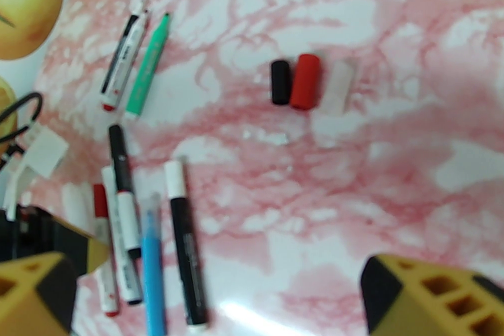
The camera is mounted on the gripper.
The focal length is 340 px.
**Question:** To shift a zoomed-in viewing window from the white cap near (x=175, y=179) over to the fitted red cap near (x=304, y=95), would the window move left or right?
**Answer:** Right.

**Question:** If a crop box centered on the white cap near (x=175, y=179) were slid until it was centered on the fitted red cap near (x=304, y=95), would it slide left or right?
**Answer:** Right.

